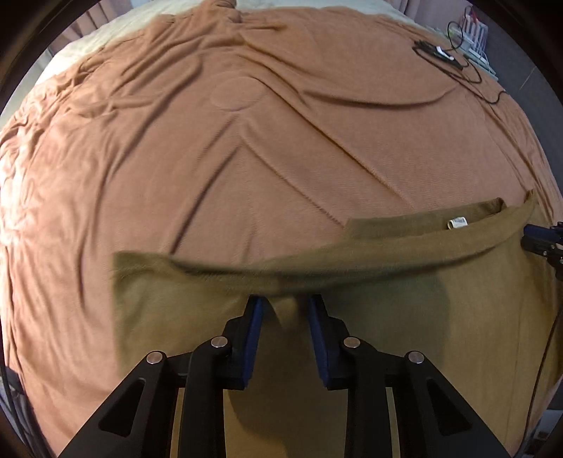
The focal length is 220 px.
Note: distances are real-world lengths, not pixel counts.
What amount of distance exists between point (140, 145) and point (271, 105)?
12.7cm

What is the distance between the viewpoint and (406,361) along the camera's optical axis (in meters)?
0.062

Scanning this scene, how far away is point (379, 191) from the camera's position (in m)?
0.142

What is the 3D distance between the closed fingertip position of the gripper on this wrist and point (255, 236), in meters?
0.042

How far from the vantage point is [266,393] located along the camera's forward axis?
111mm

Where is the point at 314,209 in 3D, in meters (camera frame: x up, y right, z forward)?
(0.022, 0.021, 0.137)

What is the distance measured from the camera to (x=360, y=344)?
0.249 feet

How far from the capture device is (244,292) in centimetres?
12.2

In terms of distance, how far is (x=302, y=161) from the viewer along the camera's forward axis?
0.148 m

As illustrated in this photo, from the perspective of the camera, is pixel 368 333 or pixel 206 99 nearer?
pixel 368 333

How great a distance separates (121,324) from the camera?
112 mm

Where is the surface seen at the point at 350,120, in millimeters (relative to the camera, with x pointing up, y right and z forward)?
(105, 59, 159)

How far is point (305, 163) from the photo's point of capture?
14.8cm

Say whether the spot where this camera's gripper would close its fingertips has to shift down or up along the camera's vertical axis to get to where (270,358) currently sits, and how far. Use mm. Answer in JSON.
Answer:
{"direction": "down", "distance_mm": 34}

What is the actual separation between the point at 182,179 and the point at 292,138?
8.9 cm

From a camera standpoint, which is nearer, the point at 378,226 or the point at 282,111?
the point at 378,226

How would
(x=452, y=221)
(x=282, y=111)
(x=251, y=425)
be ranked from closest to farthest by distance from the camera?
1. (x=251, y=425)
2. (x=452, y=221)
3. (x=282, y=111)

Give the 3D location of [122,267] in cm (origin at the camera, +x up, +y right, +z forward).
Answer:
(-1.8, -11.4, 12.3)

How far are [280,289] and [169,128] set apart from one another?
17.0cm

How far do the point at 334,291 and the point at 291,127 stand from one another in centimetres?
12.8

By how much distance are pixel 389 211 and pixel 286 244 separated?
7.6cm

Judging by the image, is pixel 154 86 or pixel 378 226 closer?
pixel 378 226

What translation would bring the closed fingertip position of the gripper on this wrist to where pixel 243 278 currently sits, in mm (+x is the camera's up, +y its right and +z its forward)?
(14, -22, -9)

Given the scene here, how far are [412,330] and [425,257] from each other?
0.051m

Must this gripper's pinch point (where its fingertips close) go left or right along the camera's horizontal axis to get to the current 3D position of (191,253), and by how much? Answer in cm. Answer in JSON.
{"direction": "left", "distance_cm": 5.6}

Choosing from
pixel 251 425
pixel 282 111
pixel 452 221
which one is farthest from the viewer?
pixel 282 111

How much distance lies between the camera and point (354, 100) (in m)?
0.162
